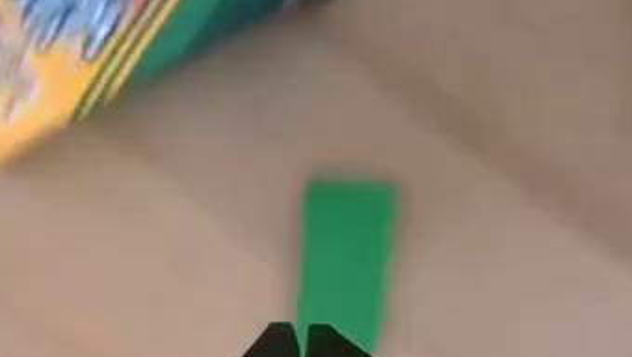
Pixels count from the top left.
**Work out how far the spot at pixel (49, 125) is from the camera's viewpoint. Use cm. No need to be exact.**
12 cm.

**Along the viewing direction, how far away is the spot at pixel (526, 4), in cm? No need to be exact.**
13 cm.

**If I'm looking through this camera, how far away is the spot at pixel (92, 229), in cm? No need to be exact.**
15 cm.

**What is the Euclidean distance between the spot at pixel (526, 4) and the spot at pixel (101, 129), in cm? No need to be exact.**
10 cm.

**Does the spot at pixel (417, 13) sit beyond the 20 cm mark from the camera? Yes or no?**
No.

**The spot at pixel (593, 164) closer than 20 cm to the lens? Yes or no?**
Yes.

